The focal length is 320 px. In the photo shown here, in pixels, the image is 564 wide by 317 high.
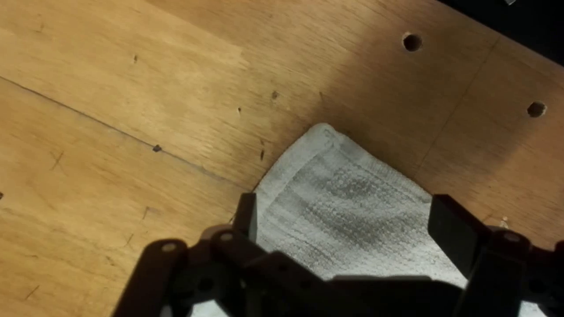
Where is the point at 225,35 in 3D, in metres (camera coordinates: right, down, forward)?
(-0.033, -0.071, 0.183)

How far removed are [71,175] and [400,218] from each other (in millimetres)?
214

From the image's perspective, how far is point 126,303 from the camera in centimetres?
8.4

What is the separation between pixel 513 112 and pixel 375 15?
97mm

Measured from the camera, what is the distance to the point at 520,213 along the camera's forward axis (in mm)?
200

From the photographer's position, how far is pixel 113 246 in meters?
0.222

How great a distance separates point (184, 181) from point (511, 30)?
8.12 inches

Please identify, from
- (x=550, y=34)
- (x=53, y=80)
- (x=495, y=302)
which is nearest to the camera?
(x=495, y=302)

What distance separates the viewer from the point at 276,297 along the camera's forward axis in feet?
0.272

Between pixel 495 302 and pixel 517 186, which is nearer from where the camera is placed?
pixel 495 302

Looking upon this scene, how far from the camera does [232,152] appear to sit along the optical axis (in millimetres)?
201

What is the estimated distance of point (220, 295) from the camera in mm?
115

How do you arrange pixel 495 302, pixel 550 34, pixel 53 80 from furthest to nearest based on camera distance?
pixel 53 80 → pixel 550 34 → pixel 495 302

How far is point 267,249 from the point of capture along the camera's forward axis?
215 millimetres

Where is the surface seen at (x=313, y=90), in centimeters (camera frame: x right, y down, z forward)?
(1.7, -4.0, 18.8)

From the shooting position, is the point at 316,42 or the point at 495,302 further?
the point at 316,42

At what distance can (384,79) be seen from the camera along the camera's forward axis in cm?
18.3

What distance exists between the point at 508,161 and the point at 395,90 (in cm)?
8.1

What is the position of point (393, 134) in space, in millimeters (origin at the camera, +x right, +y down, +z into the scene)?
(65, -16, 191)

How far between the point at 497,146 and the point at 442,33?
74 mm

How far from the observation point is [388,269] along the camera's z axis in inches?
8.47

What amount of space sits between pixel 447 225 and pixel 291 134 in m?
0.096
